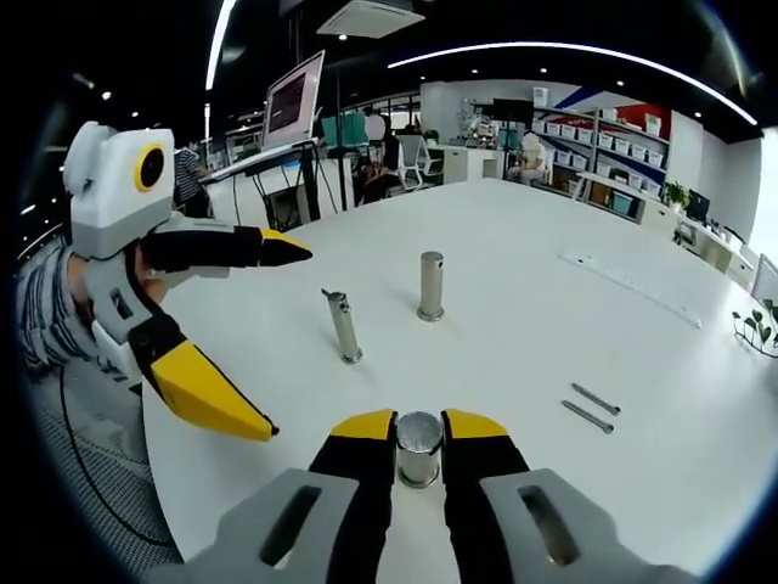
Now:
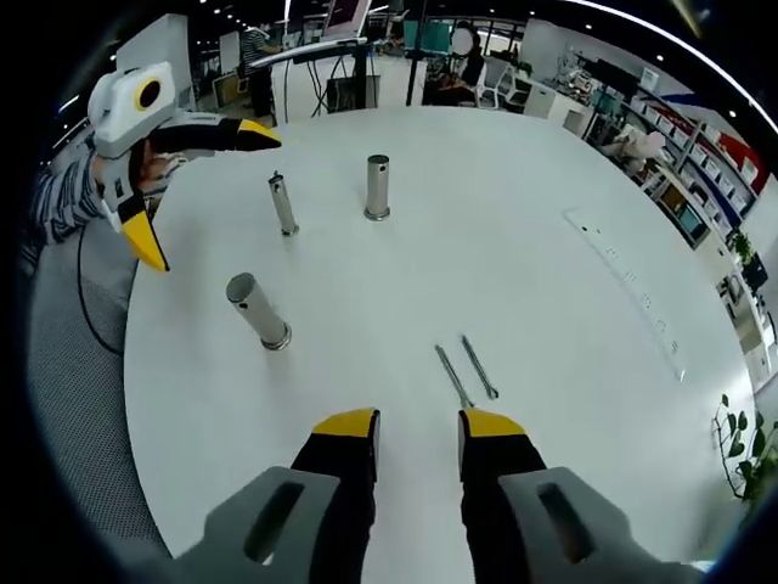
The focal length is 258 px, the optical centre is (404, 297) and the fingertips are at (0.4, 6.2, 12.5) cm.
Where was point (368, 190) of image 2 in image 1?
[423, 290]
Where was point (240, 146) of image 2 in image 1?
[263, 260]
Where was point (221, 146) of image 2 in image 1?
[240, 261]
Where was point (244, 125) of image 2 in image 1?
[266, 233]
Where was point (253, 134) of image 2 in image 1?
[280, 243]
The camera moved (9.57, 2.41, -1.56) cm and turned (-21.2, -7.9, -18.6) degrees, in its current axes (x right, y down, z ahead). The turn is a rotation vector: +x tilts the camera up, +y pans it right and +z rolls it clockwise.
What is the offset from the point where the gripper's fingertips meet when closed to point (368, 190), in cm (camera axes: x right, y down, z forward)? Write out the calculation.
Match in image 1: (423, 290)
Lens distortion: small
Without the rotation = (423, 290) rotated by (21.2, 7.9, 18.6) degrees = (480, 203)
Parallax in x = 480 - 368 = 112 px
Pixels from centre = 480 - 404 = 76 px
Depth = (focal length * move right - pixels from centre * move ahead) / parallax = (258 * 9.57 - 76 * (-1.56)) / 112 = (2469.06 - (-118.56)) / 112 = 2587.62 / 112 = 23.1 cm
Right of the camera ≈ -3.4 cm
Down from the camera ≈ -10.3 cm
From the fingertips = (right, down, depth) - fingertips = (-3.4, -10.3, 23.1) - (0.4, 6.2, 12.5) = (-3.8, -16.5, 10.6) cm
Would the fingertips close on that exact spot? no
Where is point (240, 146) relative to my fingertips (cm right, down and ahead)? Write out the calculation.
Match in image 1: (263, 260)
Lens distortion: too large to triangulate
Depth ≈ 17.2 cm
Right of the camera ≈ -15.2 cm
Down from the camera ≈ -14.0 cm
From the fingertips = (right, down, depth) - fingertips = (-15.2, -14.0, 17.2) - (0.4, 6.2, 12.5) = (-15.6, -20.2, 4.7) cm
Would the fingertips close on that exact spot? no
